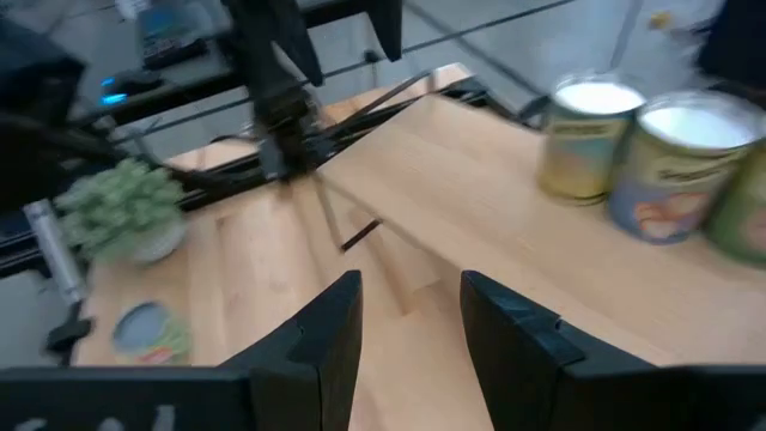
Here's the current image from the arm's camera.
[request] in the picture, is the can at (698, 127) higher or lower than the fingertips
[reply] higher
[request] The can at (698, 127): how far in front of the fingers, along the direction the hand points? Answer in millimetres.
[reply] 173 mm
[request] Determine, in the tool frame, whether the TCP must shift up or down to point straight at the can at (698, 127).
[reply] up
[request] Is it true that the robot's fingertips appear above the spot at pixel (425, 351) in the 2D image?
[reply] yes
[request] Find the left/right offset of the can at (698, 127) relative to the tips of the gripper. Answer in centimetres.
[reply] 20.7 cm right
